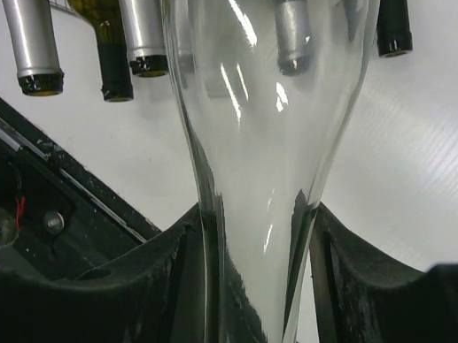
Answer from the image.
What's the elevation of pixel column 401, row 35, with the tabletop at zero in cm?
5.1cm

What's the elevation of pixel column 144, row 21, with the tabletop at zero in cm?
14.8cm

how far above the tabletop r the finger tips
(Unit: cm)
22.8cm

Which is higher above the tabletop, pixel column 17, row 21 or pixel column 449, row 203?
pixel column 17, row 21

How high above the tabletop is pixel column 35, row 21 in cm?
15.0cm

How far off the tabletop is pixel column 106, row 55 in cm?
5.7cm

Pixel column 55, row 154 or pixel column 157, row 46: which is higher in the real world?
pixel column 157, row 46

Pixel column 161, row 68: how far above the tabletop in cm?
14.1cm

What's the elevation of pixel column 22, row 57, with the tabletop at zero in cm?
15.6cm

